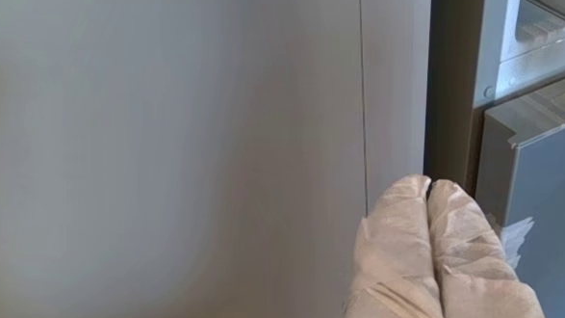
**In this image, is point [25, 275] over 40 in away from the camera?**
No

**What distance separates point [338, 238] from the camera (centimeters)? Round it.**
61 cm

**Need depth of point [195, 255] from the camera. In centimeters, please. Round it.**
54 cm

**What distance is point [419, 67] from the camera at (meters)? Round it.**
0.54 m

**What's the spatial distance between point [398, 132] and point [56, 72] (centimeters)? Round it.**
29 cm

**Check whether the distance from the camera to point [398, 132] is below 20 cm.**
No

